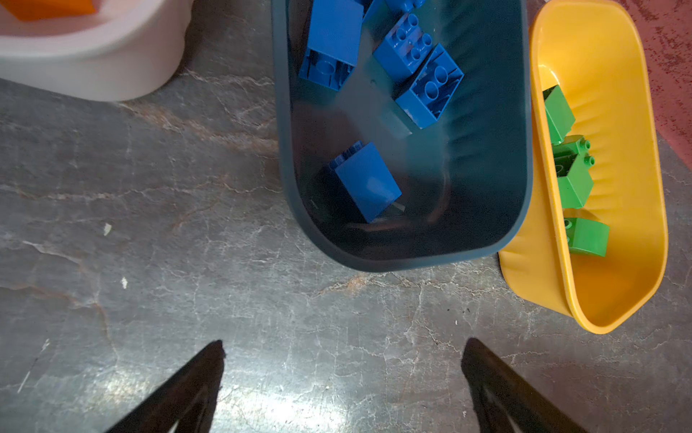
With respect to the small blue brick at [424, 100], the yellow tub at [587, 51] is positioned to the right in the frame.
the depth move for the white tub at [109, 55] to reach the yellow tub at [587, 51], relative to the camera, is farther
If the yellow tub at [587, 51] were picked up and set down at the white tub at [109, 55], it would have traveled across the image to the left.
In terms of distance from the viewer, the white tub at [109, 55] is, compared with the small blue brick at [424, 100], closer.
